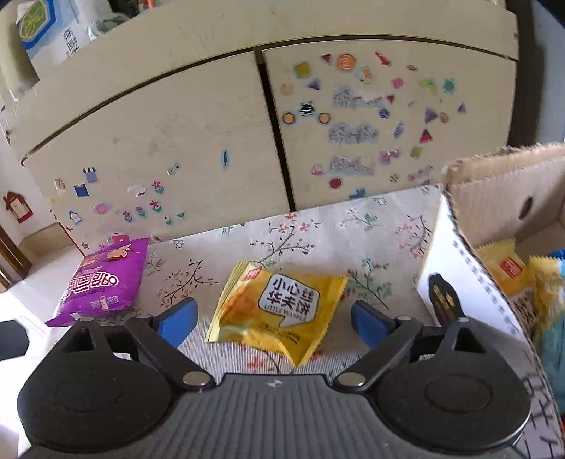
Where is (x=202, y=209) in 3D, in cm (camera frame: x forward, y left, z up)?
(24.1, 6.8, 3.0)

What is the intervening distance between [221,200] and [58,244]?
1094 millimetres

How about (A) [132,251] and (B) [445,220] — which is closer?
(B) [445,220]

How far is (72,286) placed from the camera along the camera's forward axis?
0.598 ft

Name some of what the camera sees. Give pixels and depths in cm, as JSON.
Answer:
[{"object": "sticker-covered cabinet", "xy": [247, 141], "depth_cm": 20.0}, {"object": "yellow waffle packet", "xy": [279, 310], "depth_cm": 15.2}, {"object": "open cardboard box", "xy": [494, 212], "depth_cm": 11.2}]

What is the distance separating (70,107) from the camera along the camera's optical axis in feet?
0.503

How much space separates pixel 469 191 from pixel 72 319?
28.4cm

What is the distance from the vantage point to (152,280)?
0.725ft

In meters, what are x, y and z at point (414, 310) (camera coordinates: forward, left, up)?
(0.144, -0.087, -0.043)

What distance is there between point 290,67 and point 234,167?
9.5 centimetres

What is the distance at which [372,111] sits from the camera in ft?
0.609

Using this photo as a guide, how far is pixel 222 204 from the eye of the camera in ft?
0.783

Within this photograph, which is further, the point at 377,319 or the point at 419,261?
the point at 419,261

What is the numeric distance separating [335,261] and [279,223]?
0.232 ft

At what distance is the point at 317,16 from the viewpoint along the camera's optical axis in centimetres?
13.3

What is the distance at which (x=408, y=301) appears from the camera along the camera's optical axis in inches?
5.90

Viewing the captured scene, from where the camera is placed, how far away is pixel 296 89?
0.567ft

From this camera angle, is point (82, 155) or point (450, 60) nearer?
point (450, 60)
